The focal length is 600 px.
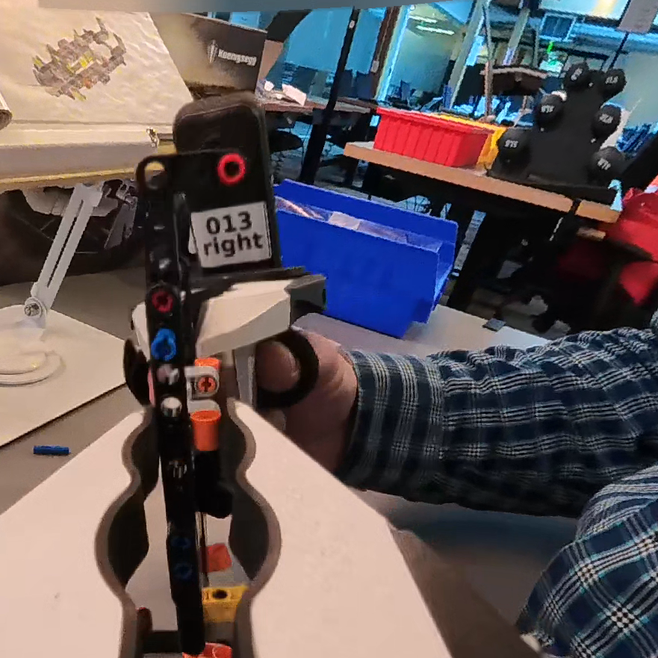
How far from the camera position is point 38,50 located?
41.5 cm

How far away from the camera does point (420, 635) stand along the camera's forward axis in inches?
2.93

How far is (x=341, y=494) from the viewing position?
10.2cm

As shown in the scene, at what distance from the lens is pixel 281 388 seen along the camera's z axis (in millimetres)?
260

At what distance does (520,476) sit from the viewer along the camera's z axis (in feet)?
1.239

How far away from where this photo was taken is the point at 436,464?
363mm

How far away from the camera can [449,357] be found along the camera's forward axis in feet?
1.313
